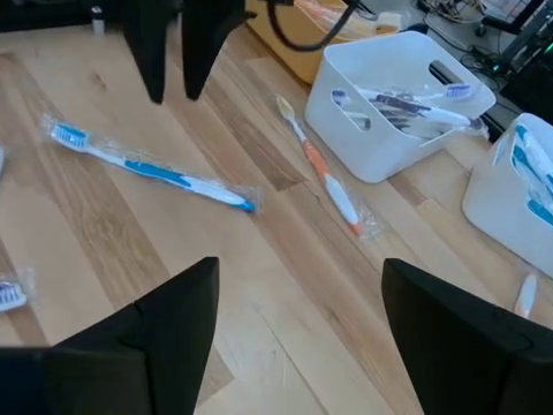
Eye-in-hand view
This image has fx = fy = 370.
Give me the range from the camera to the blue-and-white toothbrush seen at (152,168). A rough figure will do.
33 centimetres
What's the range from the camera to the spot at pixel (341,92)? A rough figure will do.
38 centimetres
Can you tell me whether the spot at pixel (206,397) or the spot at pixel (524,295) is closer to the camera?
the spot at pixel (206,397)
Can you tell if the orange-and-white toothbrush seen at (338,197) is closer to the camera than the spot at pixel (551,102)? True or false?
true
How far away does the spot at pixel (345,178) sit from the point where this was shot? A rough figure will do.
41 centimetres
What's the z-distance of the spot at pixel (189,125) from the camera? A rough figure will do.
38 centimetres
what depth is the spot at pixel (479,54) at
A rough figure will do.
285 centimetres
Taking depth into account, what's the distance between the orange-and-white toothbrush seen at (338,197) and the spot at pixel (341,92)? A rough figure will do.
11 centimetres
